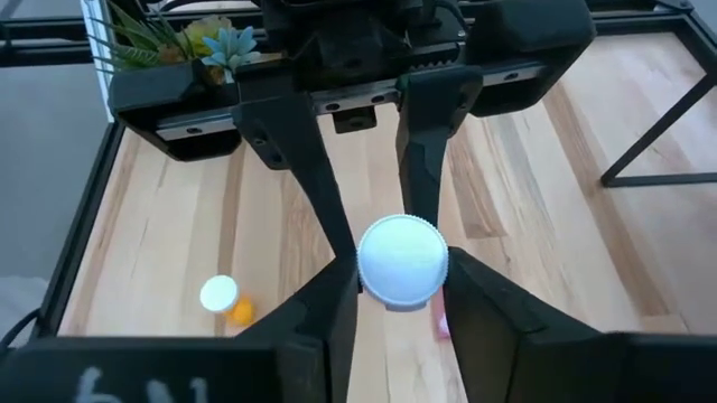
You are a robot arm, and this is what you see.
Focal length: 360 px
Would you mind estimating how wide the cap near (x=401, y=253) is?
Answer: approx. 2.5 cm
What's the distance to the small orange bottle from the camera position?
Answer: approx. 25.8 cm
